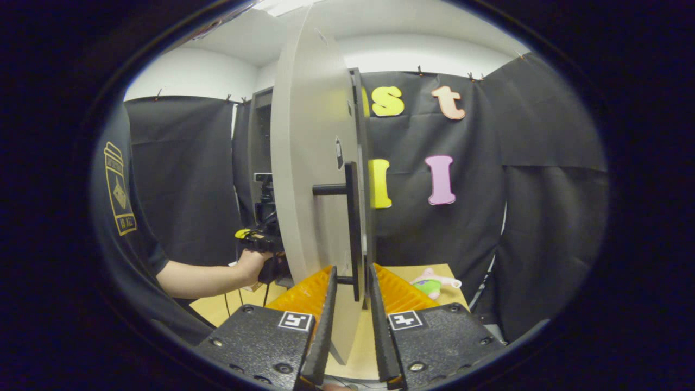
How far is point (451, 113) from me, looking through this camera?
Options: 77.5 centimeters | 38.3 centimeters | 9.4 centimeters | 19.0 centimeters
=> 77.5 centimeters
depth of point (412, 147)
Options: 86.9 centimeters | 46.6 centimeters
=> 86.9 centimeters
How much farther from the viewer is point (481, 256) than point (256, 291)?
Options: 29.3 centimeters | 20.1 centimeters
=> 20.1 centimeters
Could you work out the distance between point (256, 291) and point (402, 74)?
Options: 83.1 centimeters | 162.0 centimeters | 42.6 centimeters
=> 162.0 centimeters
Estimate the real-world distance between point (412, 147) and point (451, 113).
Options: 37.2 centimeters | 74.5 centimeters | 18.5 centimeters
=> 37.2 centimeters
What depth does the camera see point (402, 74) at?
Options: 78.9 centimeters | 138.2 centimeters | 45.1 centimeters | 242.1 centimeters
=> 78.9 centimeters
